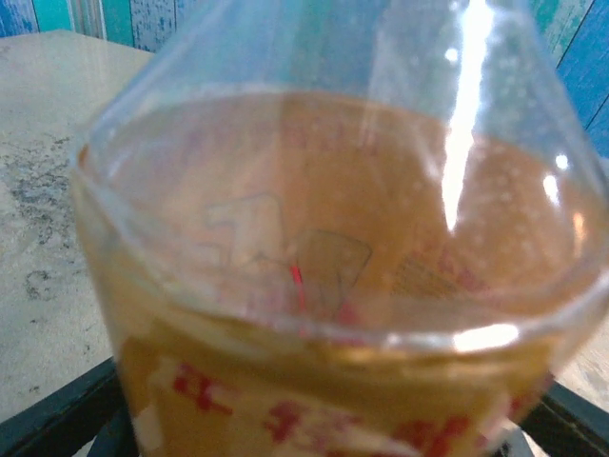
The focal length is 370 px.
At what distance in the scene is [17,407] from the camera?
14.4 cm

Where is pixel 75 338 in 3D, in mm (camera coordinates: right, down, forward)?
(-108, 51, 172)

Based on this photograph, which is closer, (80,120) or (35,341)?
(35,341)

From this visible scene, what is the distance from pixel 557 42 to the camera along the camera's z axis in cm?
48.8

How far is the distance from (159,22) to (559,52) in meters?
0.599

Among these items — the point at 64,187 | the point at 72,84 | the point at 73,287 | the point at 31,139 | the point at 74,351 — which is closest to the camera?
the point at 74,351

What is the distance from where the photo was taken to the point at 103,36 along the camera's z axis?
0.626 meters

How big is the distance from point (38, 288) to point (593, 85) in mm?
662

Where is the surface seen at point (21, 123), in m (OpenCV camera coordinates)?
(-0.248, -0.092, 0.320)

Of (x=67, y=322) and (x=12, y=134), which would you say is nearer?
(x=67, y=322)

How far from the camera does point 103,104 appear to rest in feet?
1.222

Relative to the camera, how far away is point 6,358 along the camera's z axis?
0.158m

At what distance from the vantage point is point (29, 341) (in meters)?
0.166

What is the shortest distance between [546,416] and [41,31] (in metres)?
0.739

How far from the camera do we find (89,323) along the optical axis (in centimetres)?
18.0

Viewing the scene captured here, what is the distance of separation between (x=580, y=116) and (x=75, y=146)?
2.093 feet

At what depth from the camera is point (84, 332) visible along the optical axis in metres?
0.175

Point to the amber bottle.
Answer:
(324, 286)
